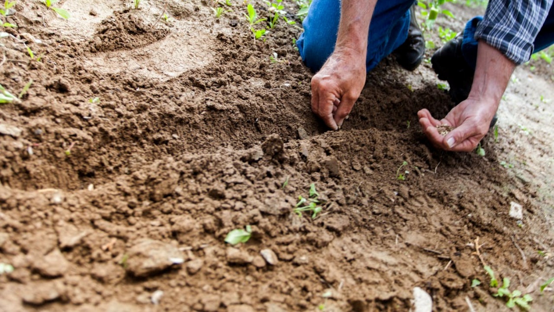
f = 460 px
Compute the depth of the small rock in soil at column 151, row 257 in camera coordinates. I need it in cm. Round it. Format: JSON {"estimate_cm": 60}
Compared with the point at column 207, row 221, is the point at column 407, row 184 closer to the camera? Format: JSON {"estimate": false}
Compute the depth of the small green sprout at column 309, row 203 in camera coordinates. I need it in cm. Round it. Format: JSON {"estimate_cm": 72}
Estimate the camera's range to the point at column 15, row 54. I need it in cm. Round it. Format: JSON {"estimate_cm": 77}
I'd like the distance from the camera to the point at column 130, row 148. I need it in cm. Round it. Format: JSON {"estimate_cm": 74}
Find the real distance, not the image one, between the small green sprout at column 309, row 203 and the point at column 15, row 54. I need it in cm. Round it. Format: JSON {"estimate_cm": 55}
